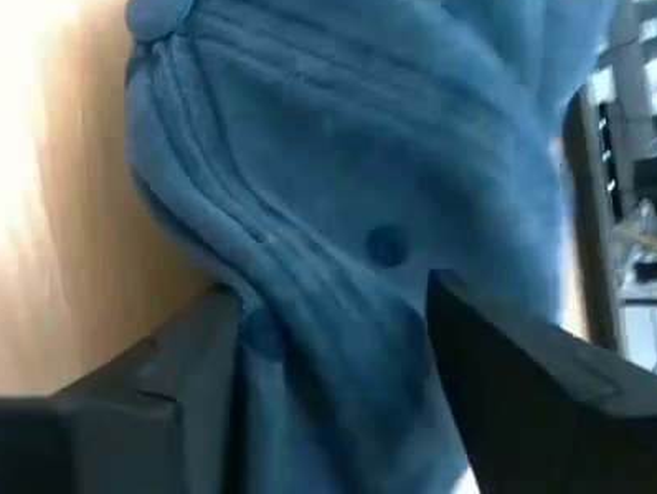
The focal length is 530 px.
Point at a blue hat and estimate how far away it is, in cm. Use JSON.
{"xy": [368, 32], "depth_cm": 9.6}
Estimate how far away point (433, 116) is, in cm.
9.7
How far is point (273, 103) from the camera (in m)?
0.096
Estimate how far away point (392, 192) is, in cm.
9.9
